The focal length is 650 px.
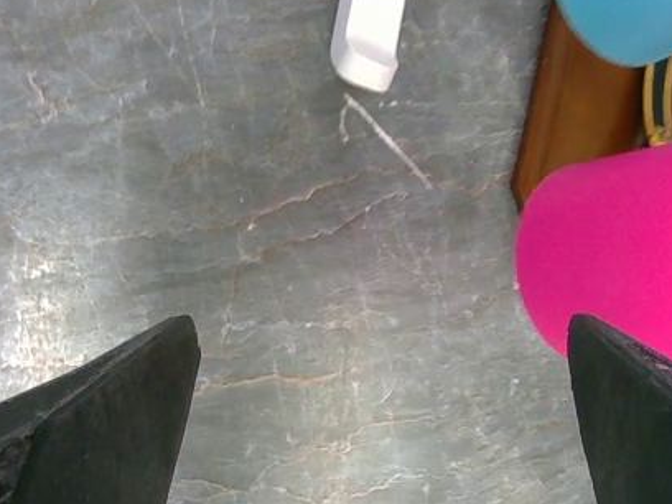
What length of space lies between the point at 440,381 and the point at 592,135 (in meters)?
0.170

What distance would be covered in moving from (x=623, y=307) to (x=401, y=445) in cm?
19.1

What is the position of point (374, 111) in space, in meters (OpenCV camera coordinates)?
(0.021, -0.076, 0.348)

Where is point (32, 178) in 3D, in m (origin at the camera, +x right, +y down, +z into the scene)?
(-0.138, -0.033, 0.302)

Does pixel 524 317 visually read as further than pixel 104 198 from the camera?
Yes

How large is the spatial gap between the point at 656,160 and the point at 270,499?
0.248 m

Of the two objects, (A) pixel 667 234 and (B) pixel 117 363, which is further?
(A) pixel 667 234

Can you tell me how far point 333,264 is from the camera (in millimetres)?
343

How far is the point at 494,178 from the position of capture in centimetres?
36.9

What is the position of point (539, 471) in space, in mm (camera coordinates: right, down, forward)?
(123, 133, 380)

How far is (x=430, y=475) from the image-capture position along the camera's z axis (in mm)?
360

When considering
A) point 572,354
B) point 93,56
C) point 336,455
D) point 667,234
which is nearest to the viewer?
point 572,354

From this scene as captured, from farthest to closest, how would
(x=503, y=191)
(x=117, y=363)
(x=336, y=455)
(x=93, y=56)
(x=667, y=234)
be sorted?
1. (x=503, y=191)
2. (x=336, y=455)
3. (x=93, y=56)
4. (x=667, y=234)
5. (x=117, y=363)

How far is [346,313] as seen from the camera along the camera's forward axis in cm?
34.5

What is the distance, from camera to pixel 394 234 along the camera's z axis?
0.352 m

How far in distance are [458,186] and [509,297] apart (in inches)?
2.85

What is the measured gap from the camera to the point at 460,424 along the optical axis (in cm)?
36.4

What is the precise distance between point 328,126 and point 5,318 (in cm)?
17.8

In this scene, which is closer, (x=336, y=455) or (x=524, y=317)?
(x=336, y=455)

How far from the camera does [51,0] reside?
11.96 inches

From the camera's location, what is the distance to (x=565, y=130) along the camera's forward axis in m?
0.367

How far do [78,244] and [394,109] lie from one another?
0.174m

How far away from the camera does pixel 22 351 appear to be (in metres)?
0.302
